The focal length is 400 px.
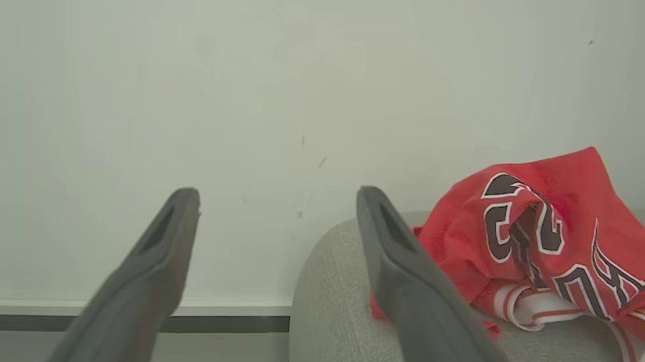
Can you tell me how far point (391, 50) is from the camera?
56.2 centimetres

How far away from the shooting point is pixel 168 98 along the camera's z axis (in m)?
0.55

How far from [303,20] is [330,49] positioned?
0.05 meters

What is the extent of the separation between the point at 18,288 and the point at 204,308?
0.33 metres

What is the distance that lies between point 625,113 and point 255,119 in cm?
57.4

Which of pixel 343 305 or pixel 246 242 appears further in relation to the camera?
pixel 246 242

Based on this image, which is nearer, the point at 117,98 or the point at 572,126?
the point at 117,98

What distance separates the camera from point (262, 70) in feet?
1.81

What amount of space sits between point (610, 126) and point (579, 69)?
116 millimetres

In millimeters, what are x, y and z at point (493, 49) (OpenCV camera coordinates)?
(243, -187, 576)

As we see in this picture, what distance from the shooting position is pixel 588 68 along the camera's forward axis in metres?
0.60

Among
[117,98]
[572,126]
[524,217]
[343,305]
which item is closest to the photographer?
[524,217]

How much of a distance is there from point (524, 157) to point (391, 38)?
0.950 ft

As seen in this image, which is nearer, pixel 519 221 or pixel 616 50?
pixel 519 221

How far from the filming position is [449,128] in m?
0.62

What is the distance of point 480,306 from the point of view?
32.8 centimetres

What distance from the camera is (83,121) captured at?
1.804ft

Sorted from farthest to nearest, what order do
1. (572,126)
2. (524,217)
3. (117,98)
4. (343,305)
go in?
(572,126) > (117,98) > (343,305) > (524,217)

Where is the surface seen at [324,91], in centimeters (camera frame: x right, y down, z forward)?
(0.4, -13.0, 57.3)

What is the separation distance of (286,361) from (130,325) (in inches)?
26.80

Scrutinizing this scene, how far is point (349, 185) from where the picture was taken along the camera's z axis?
63.5 centimetres

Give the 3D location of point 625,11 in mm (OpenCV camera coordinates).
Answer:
(430, -240, 575)

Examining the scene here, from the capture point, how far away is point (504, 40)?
1.882ft
